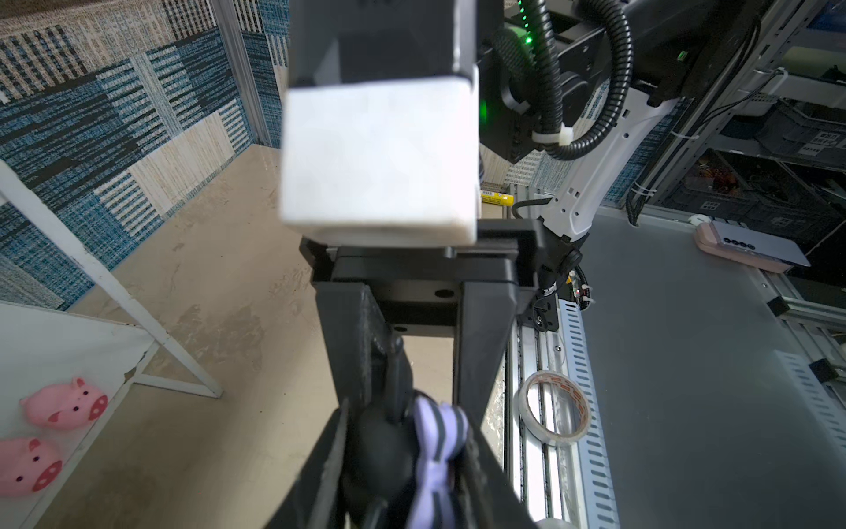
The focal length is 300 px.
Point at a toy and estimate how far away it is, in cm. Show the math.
Location: (63, 406)
Edges: (58, 384), (73, 428)
Apparent size = √((73 − 58)² + (428 − 384)²) = 46 px
True size ≈ 3.5 cm
Distance from the camera = focal length × true size ÷ apparent size = 300 × 3.5 ÷ 46 = 22.8 cm
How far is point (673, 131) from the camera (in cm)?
61.9
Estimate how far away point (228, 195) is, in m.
0.692
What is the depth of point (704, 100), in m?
0.561
